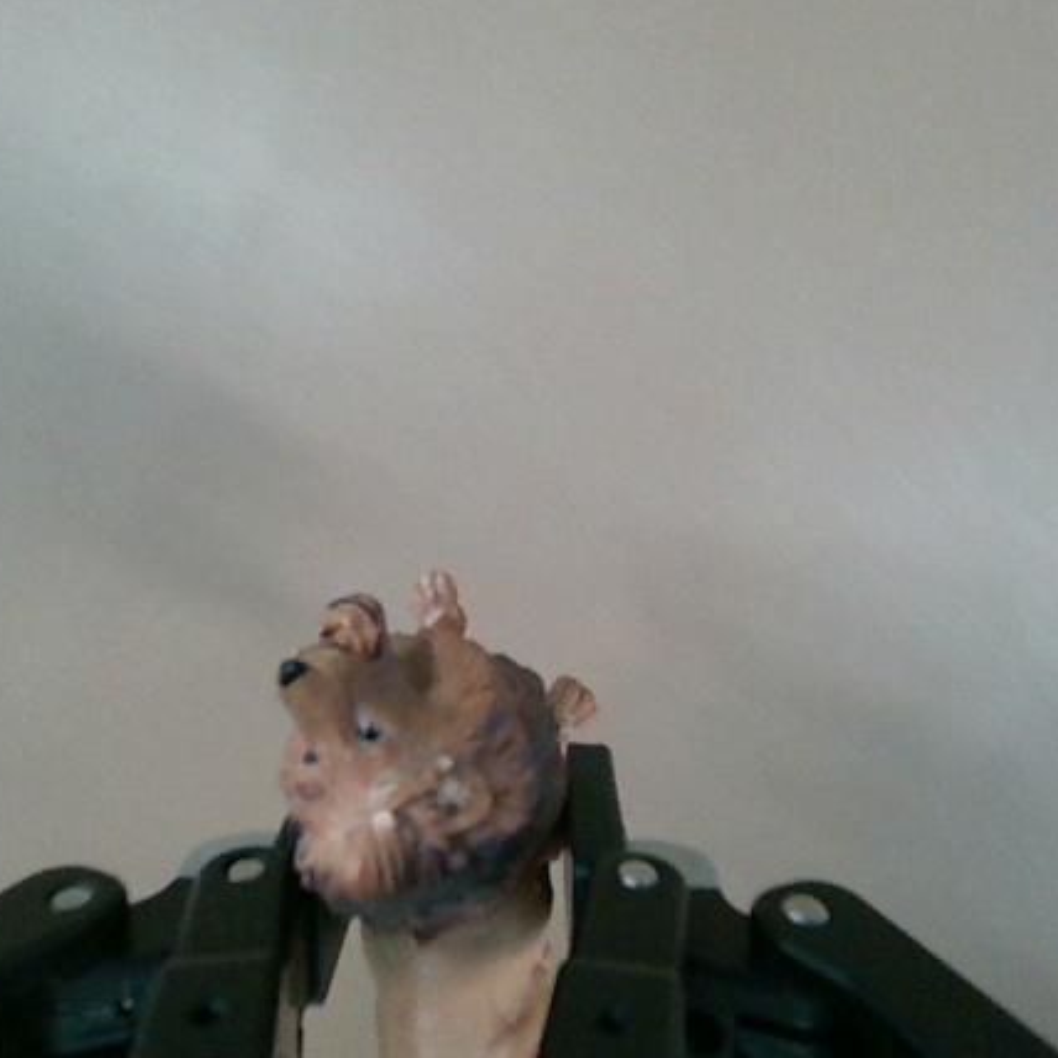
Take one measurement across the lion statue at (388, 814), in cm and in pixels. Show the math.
Actual span ≈ 3.4 cm
Edges: (287, 814), (559, 814)
Span in the image = 559 − 287 = 272 px
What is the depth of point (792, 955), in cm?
10.2
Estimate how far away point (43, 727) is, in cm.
38.7
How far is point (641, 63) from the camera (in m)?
0.350
